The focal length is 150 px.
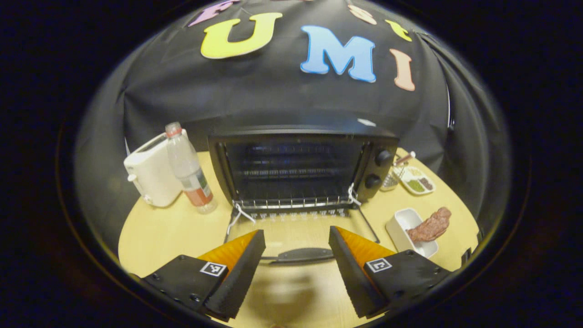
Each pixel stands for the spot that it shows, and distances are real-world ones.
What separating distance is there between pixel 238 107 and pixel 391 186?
1.967 feet

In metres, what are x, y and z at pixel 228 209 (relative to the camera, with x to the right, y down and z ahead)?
(-0.149, 0.110, 0.307)

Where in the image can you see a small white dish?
(403,223)

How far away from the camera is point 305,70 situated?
0.429 metres

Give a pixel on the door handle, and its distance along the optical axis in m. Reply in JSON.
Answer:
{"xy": [304, 255], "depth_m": 0.204}

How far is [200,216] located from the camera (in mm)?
277

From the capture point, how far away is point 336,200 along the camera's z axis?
0.293 m

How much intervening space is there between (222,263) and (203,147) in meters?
0.613

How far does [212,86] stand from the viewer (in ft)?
1.333

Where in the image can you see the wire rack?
(291, 202)

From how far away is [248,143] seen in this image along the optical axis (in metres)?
0.229

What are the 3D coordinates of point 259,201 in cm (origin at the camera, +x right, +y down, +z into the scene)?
(-6.4, 7.5, 27.7)

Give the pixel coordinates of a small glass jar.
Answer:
[391, 180]

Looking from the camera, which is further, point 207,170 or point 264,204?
point 207,170

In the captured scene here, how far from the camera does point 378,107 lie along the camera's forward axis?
0.539 meters

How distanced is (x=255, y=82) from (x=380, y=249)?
0.588 metres

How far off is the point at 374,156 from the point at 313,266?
24.8cm

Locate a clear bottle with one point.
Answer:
(188, 171)

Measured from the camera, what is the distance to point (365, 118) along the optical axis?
0.567 metres

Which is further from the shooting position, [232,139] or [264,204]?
[264,204]

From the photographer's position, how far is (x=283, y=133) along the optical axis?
20.9 cm

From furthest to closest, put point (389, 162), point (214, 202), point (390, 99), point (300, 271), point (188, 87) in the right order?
point (390, 99) → point (188, 87) → point (214, 202) → point (389, 162) → point (300, 271)

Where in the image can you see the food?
(430, 225)
